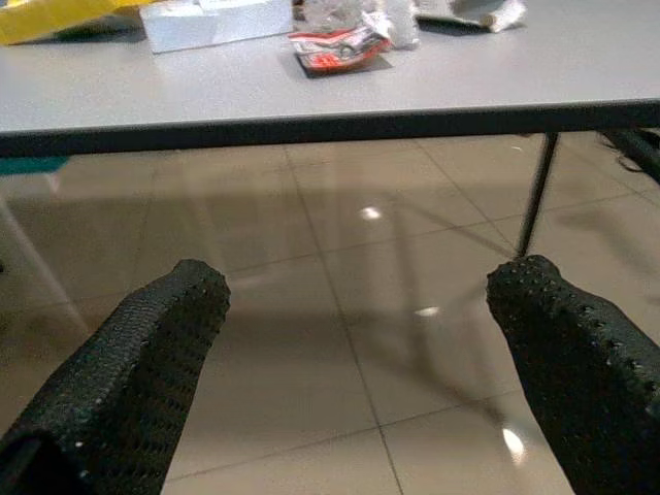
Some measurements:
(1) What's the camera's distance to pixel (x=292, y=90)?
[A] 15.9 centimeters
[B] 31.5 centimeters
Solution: B
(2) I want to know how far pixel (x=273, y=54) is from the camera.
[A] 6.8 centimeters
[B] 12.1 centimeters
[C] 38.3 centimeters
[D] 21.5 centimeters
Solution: C
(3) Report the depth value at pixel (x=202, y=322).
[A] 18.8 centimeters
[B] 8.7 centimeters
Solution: B
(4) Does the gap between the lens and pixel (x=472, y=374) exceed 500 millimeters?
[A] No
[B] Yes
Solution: B
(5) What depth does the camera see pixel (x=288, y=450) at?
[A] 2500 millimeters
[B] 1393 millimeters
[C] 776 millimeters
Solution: C
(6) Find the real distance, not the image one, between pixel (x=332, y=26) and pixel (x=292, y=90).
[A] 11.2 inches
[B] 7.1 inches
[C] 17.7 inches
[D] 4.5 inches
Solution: D
